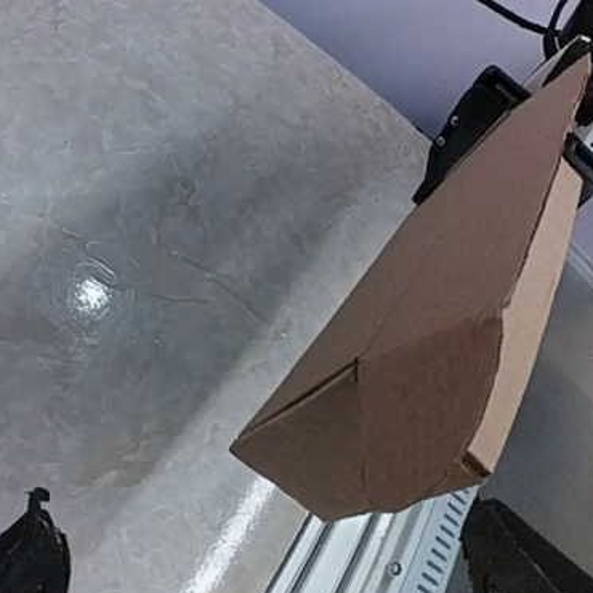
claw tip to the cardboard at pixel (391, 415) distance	0.05 meters
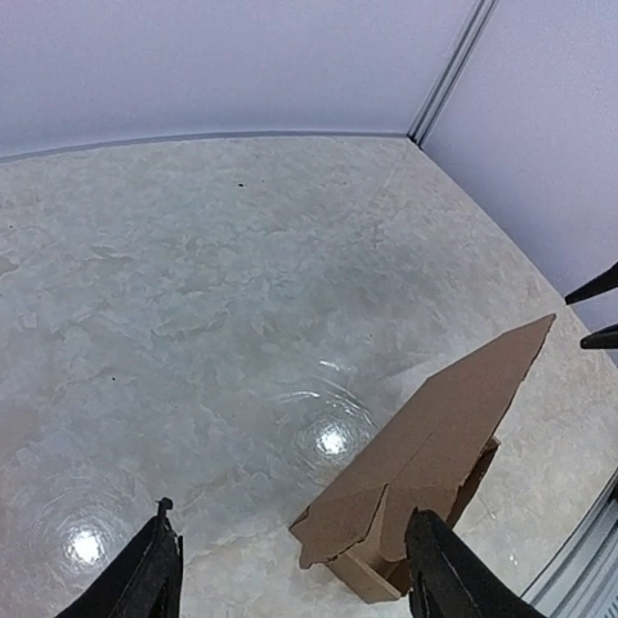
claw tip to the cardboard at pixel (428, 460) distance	0.15 meters
